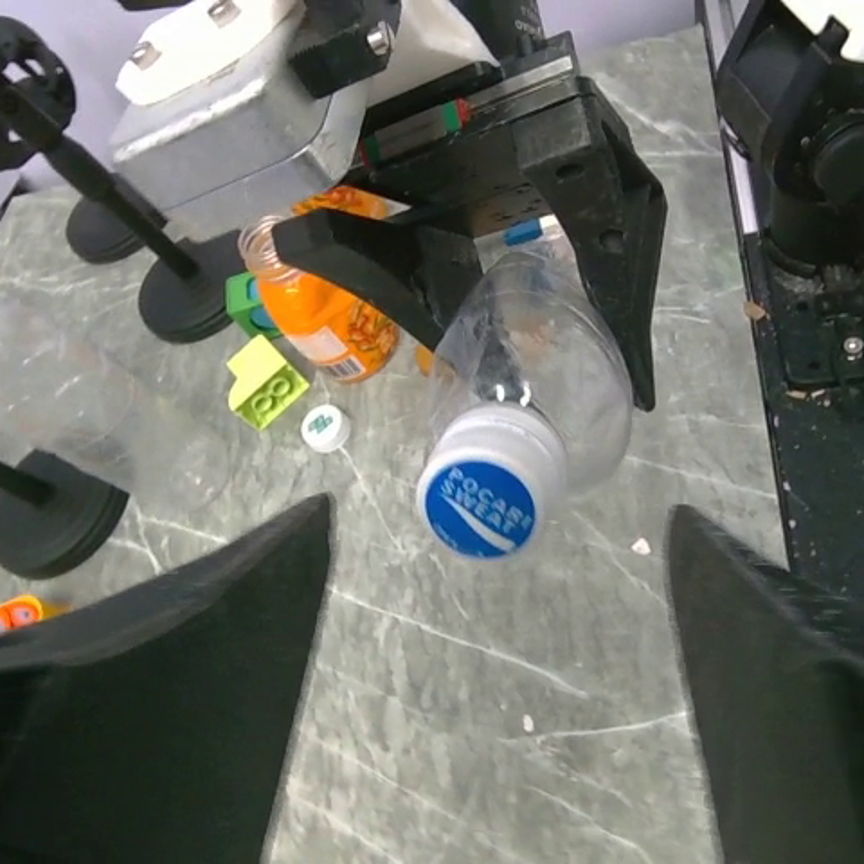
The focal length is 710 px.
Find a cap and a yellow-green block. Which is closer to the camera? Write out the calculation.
Cap: pixel (492, 481), depth ≈ 14.8 cm
Yellow-green block: pixel (265, 387), depth ≈ 47.2 cm
Depths: 14.8 < 47.2
Answer: cap
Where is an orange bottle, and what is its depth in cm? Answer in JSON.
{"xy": [333, 328], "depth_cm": 43.4}
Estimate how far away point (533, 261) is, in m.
0.22
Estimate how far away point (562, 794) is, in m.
0.33
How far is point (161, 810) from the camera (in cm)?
8.2
